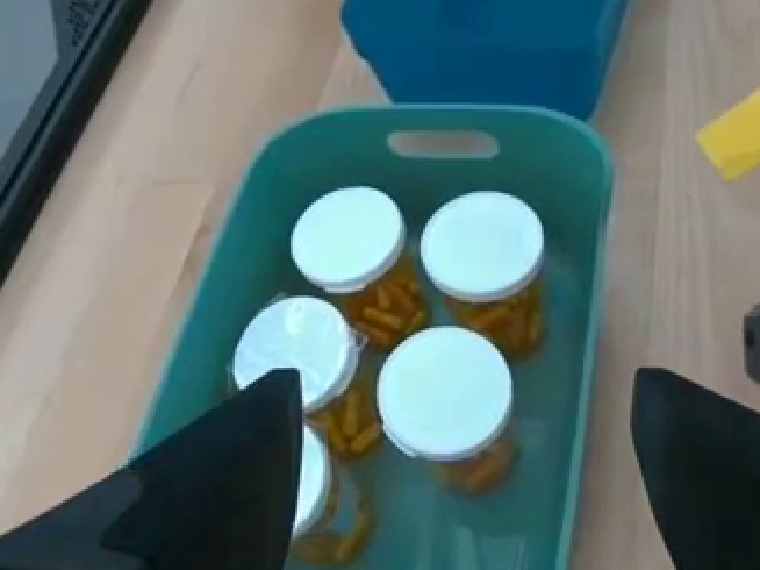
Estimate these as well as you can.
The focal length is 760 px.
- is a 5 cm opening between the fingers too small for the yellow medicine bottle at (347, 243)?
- no
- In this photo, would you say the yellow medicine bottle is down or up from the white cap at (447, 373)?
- up
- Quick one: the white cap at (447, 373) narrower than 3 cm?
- no
